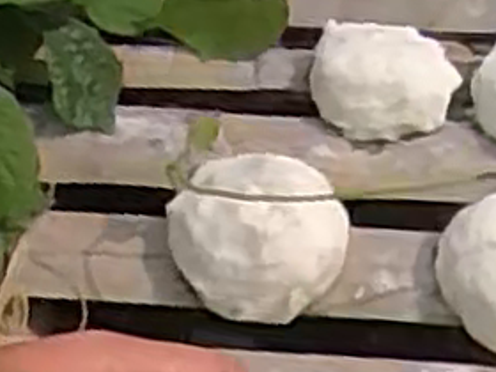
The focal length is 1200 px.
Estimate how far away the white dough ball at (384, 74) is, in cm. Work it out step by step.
Endpoints: (308, 82), (461, 82)
True size ≈ 8.4 cm
Size in pixels = 461 - 308 = 153 px
Distance from the camera = focal length * true size / size in pixels = 1200 * 8.4 / 153 = 65.9 cm
